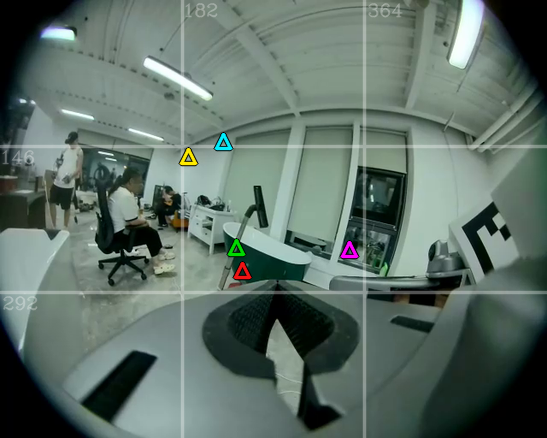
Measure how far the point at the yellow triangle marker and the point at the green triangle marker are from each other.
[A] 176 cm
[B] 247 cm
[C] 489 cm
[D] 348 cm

C

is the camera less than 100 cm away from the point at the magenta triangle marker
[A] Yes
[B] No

B

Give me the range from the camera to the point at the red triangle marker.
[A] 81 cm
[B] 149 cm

B

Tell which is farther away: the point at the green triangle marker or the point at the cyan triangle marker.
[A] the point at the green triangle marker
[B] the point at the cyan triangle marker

B

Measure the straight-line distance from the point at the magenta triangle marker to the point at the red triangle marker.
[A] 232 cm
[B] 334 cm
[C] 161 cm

C

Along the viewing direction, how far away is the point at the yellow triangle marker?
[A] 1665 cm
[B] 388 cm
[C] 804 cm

B

